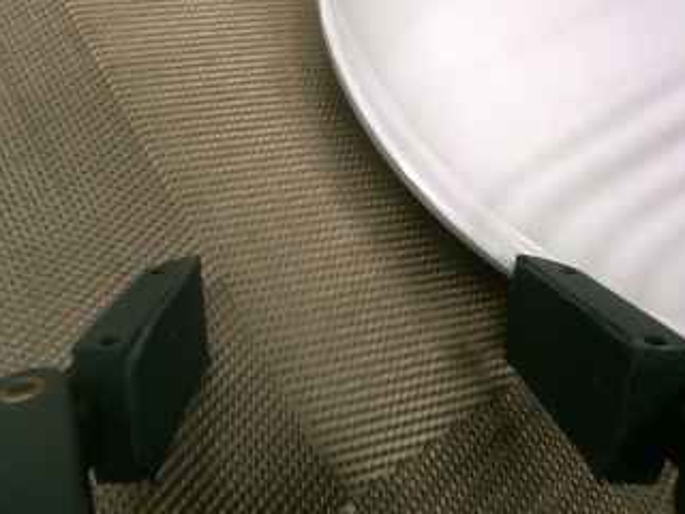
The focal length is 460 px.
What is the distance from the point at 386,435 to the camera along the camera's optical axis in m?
0.105

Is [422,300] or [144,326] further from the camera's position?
[422,300]

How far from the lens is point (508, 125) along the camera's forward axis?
136 mm

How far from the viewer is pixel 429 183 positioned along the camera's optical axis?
0.333 feet

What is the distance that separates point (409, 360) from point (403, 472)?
2.5 centimetres

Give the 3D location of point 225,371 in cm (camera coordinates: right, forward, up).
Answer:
(-2.6, 10.3, -2.6)

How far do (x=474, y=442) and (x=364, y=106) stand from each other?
8.1 cm

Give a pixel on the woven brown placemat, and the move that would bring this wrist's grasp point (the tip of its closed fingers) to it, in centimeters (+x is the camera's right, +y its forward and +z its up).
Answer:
(178, 161), offset (-4.5, 0.4, 3.1)

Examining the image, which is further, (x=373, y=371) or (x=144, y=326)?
(x=373, y=371)

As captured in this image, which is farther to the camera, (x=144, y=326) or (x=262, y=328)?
(x=262, y=328)

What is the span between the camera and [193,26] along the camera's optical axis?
132 millimetres

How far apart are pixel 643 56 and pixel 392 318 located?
122 millimetres

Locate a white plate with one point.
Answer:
(583, 118)

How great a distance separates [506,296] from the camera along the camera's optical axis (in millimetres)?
122

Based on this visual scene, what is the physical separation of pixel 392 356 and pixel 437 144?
5.3 centimetres

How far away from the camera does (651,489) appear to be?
3.77 inches

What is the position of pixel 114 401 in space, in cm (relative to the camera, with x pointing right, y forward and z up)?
(-3.1, 6.1, -2.0)

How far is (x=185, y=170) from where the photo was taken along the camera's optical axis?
0.117 meters

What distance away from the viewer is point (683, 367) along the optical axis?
67 millimetres
